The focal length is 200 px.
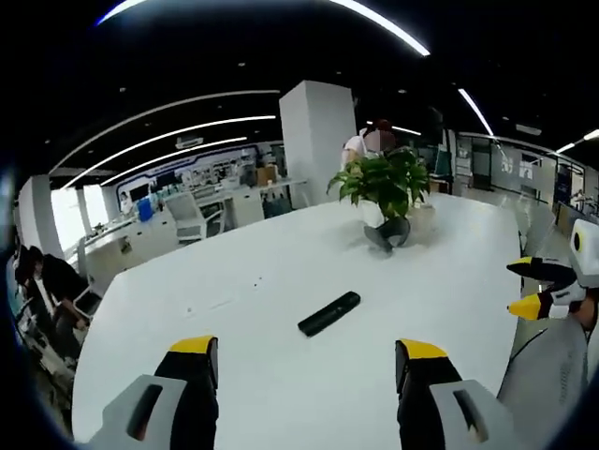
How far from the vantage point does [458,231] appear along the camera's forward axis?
663mm

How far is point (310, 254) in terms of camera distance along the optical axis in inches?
25.59

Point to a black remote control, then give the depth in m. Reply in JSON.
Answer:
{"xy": [328, 313], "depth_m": 0.382}

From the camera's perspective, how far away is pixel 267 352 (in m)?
0.316

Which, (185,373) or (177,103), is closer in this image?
(185,373)

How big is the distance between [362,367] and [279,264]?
1.353 feet

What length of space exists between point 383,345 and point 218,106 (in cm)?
409.7

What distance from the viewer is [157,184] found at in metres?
3.394

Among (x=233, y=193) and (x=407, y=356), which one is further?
(x=233, y=193)

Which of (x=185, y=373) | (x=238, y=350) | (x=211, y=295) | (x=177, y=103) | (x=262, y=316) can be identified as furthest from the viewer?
(x=177, y=103)

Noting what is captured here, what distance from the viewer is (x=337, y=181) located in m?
0.710

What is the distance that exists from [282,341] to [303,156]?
3050 millimetres

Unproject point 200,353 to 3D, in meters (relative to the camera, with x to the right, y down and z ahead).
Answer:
(-0.055, 0.057, 0.077)

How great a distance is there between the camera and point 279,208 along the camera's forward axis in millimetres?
3447

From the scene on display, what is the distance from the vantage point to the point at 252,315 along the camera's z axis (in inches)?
16.21

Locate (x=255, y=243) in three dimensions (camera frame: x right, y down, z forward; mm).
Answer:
(-222, 10, 801)

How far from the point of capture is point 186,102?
2175mm

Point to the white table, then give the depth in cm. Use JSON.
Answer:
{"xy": [235, 280], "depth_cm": 55.0}

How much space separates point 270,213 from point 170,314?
3.063 metres
